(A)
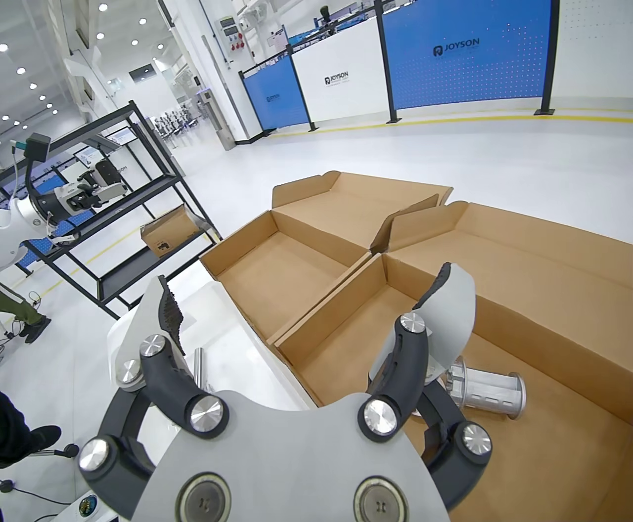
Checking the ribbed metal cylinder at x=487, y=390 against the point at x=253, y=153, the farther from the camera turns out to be the point at x=253, y=153.
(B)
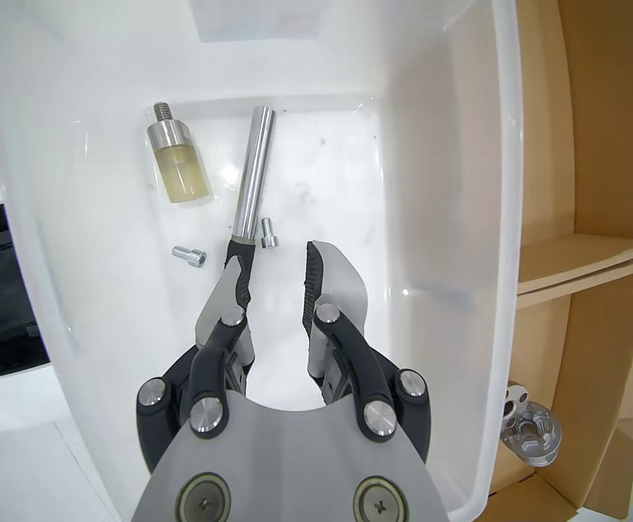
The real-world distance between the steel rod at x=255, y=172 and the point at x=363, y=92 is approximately 0.10 m.
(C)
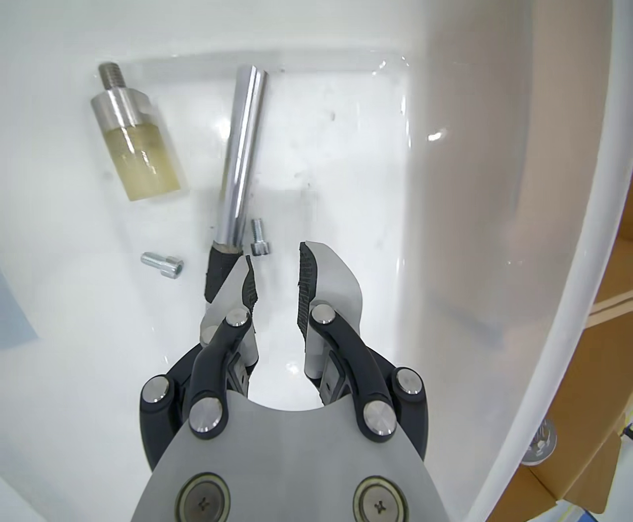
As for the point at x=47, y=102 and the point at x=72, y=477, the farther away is the point at x=72, y=477.
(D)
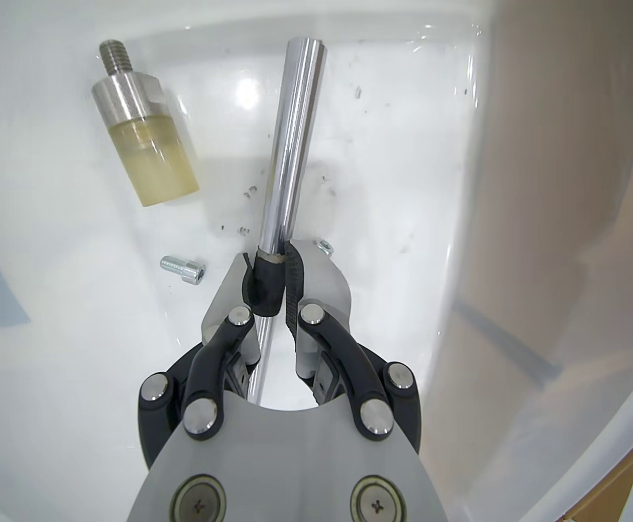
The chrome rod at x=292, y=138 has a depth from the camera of 0.10 m.
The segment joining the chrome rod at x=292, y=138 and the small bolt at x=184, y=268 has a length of 0.08 m.
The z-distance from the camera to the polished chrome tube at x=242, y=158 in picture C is 0.13 m.
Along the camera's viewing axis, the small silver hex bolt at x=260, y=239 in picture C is 0.15 m out.
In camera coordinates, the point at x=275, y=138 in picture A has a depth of 4.20 m.
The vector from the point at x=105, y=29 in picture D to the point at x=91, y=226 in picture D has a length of 0.08 m.
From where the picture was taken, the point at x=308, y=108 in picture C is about 0.13 m away.
